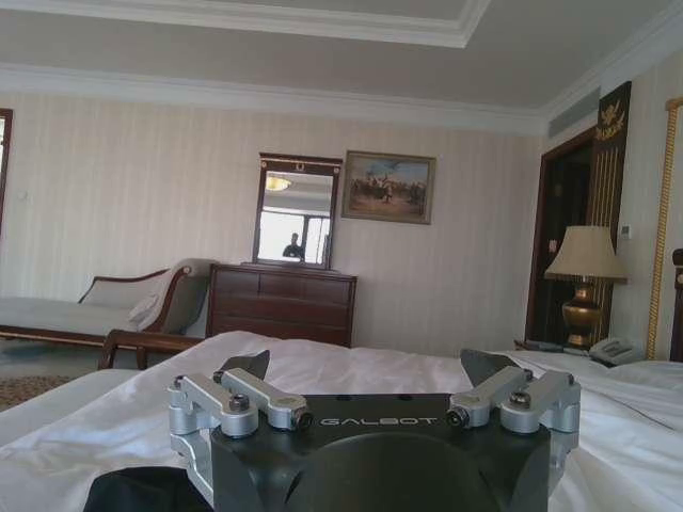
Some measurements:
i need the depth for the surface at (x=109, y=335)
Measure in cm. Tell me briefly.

The surface at (x=109, y=335) lies at roughly 179.3 cm from the camera.

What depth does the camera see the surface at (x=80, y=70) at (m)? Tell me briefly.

The surface at (x=80, y=70) has a depth from the camera of 3.590 m.

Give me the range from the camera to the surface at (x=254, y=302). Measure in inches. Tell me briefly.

The surface at (x=254, y=302) has a depth from the camera of 125.5 in.

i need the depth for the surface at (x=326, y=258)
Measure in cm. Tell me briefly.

The surface at (x=326, y=258) is at a depth of 360.9 cm.

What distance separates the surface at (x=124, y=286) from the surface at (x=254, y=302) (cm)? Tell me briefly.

As the crow flies, the surface at (x=124, y=286) to the surface at (x=254, y=302) is 123.2 cm.

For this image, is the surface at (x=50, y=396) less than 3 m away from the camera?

yes

